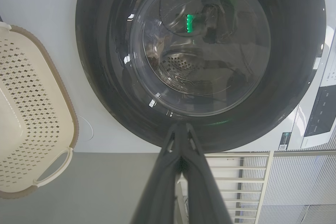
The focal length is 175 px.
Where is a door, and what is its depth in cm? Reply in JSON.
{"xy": [199, 129], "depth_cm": 43.8}
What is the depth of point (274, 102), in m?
0.39
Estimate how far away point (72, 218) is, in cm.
58.5
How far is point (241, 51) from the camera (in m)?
0.37
